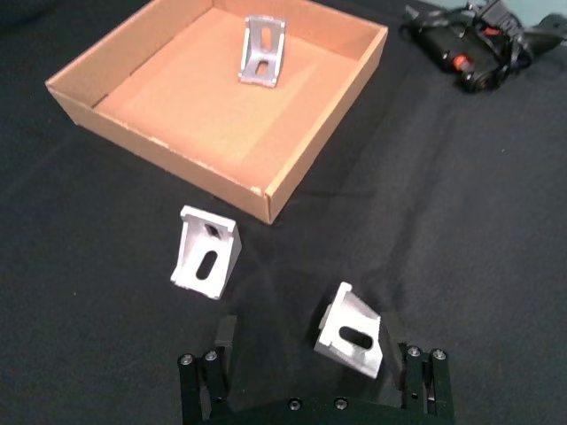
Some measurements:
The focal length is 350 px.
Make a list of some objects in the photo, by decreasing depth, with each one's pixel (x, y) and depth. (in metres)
1. silver metal bracket: [264, 41], 0.330 m
2. brown cardboard box: [163, 87], 0.318 m
3. black electronic device: [485, 44], 0.312 m
4. silver metal bracket: [210, 247], 0.239 m
5. silver metal bracket: [347, 313], 0.207 m

